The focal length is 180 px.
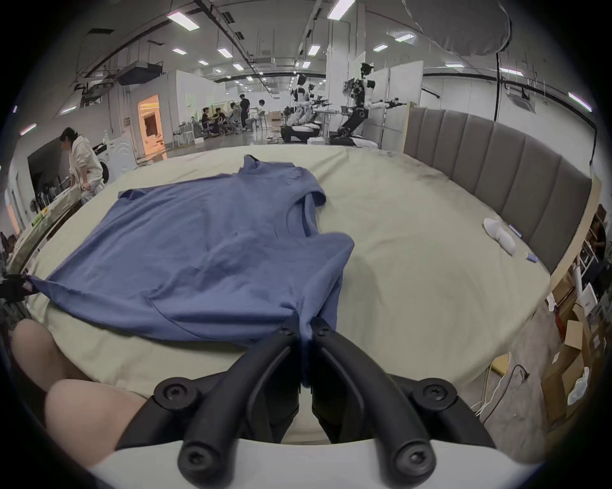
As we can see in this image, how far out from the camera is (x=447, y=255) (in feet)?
0.823

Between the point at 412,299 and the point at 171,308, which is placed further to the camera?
the point at 412,299

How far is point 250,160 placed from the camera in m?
0.480

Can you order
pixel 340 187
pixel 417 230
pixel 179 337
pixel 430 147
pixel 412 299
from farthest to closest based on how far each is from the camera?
pixel 430 147
pixel 340 187
pixel 417 230
pixel 412 299
pixel 179 337

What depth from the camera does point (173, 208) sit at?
0.313 m

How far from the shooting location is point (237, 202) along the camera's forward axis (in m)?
0.317

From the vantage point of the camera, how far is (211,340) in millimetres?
129

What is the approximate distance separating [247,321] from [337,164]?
0.605 metres

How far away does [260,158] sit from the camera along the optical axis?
66.1 centimetres

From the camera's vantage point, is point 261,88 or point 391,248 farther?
point 261,88

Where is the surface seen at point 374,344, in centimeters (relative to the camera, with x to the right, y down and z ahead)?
(6.6, 9.6, 15.0)

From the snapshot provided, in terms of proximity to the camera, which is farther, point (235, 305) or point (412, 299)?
point (412, 299)

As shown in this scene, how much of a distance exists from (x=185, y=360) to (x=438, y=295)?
0.979ft

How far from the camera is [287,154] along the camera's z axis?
2.353 feet

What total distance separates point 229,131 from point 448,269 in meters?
7.628

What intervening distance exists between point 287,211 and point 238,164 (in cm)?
43.8

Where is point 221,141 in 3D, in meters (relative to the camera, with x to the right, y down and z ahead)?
(-2.482, -3.024, 4.386)

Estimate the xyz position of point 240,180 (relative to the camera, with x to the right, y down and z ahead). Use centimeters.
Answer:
(-16.5, -16.2, 41.8)

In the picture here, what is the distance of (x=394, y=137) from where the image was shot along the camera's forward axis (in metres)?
2.501

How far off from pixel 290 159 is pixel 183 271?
585mm

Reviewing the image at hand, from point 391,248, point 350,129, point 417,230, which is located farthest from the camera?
point 350,129

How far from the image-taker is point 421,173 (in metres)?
0.631

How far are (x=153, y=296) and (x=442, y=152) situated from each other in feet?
3.722
